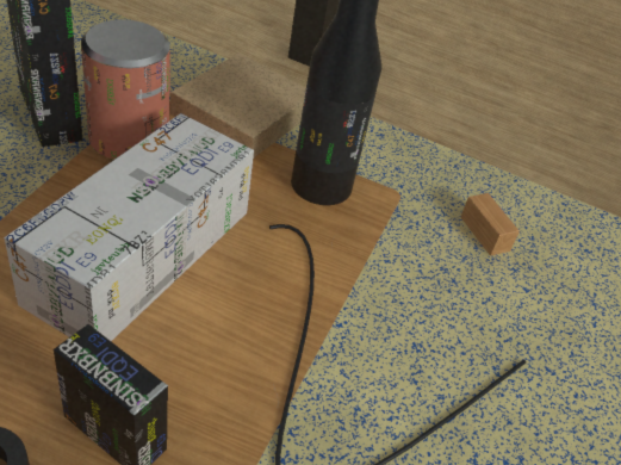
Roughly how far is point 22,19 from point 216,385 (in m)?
0.338

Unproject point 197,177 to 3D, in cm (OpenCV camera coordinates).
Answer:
(-8.9, -4.3, 57.9)

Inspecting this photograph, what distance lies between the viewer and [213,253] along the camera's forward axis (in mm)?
626

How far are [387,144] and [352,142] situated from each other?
138 mm

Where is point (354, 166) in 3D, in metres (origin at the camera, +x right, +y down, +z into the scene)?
(0.040, -0.060, 0.670)

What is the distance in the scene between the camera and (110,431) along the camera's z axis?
46.0cm

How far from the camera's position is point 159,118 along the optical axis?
67.1 centimetres

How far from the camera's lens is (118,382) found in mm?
436

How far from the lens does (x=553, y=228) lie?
0.714 metres

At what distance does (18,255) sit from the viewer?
1.682 ft

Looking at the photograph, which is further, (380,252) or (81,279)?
(380,252)

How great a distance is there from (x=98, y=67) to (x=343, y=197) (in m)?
0.244

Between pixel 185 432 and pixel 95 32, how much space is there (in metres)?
0.350

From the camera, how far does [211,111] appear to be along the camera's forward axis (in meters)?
0.719

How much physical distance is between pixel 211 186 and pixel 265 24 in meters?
1.713

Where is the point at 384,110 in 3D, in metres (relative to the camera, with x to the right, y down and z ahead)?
(0.198, -0.327, 1.959)

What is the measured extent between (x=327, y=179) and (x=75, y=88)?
23.8cm

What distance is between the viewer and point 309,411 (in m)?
0.529

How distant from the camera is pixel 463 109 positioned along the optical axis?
2.020m
